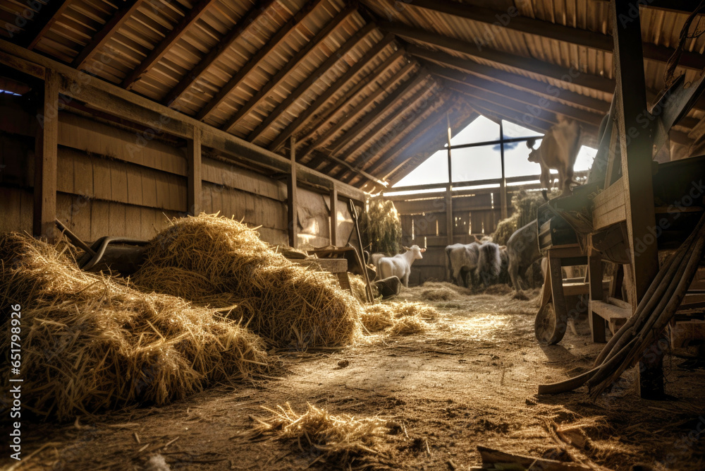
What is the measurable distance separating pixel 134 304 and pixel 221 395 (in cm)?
87

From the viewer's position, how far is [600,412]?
5.84 ft

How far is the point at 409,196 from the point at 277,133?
22.0 ft

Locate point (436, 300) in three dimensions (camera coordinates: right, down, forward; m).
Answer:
(1.91, 1.47, 8.62)

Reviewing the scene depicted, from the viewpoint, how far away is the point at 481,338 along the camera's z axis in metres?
4.06

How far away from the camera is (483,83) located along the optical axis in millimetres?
8258

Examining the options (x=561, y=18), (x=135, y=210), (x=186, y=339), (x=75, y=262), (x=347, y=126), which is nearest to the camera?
(x=186, y=339)

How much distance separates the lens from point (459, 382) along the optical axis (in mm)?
2432

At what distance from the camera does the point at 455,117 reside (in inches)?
508

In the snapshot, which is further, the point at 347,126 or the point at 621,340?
the point at 347,126

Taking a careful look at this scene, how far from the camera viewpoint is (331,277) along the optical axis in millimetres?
4359

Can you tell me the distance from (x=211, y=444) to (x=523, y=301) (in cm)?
720

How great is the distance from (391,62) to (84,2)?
561 cm

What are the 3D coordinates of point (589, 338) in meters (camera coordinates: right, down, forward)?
(2.33, 1.01, 3.73)

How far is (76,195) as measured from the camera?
15.2 feet

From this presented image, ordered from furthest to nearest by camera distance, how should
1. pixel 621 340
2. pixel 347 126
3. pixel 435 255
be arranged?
pixel 435 255 > pixel 347 126 > pixel 621 340

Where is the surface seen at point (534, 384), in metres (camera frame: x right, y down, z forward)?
(1.12, 0.92, 2.35)

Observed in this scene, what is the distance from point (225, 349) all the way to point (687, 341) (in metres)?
3.29

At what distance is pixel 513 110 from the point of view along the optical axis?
936 cm

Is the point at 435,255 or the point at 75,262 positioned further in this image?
the point at 435,255

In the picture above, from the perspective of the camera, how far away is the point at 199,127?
6.06 meters

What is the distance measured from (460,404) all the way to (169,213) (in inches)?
208

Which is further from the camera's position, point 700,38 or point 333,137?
point 333,137
